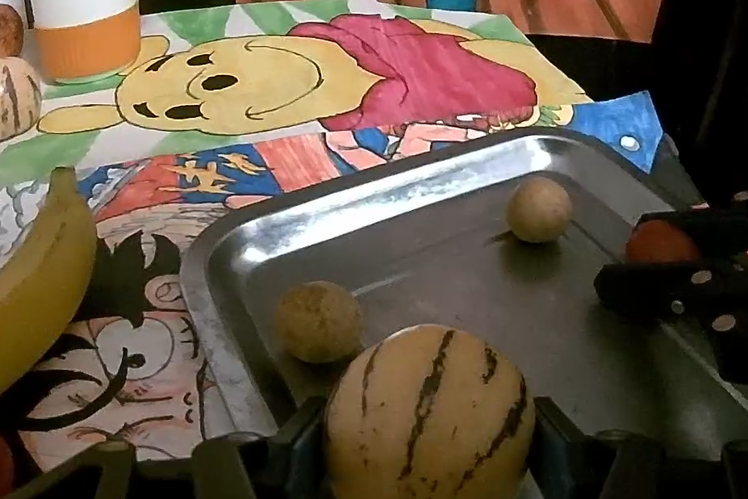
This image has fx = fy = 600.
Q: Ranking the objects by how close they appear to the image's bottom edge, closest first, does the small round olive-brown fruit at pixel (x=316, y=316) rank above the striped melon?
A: No.
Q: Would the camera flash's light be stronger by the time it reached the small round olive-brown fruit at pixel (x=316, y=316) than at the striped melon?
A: No.
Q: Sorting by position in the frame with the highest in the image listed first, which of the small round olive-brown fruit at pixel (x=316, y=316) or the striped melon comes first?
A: The small round olive-brown fruit.
